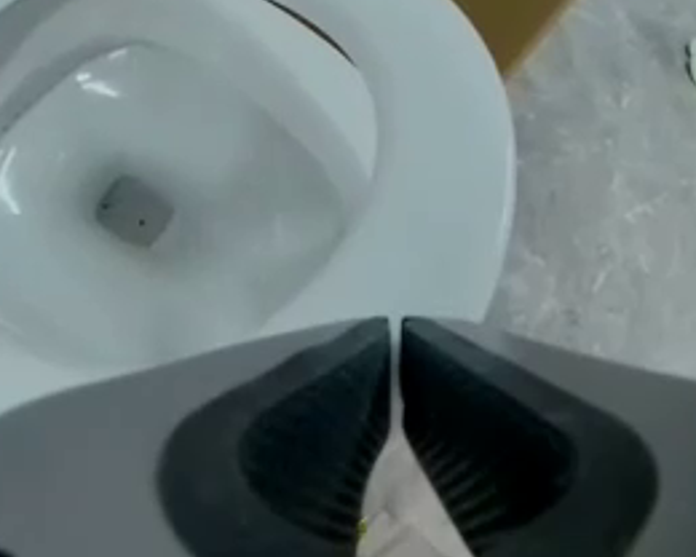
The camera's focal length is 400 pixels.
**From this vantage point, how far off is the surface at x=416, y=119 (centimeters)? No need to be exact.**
14 cm.

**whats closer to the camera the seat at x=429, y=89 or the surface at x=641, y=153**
The seat at x=429, y=89.

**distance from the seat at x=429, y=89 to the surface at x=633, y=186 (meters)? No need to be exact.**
0.95 m.

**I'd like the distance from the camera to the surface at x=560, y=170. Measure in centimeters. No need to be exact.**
79 cm.

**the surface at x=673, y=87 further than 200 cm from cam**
No.

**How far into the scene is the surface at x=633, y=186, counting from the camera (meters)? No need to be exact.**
0.83 m.

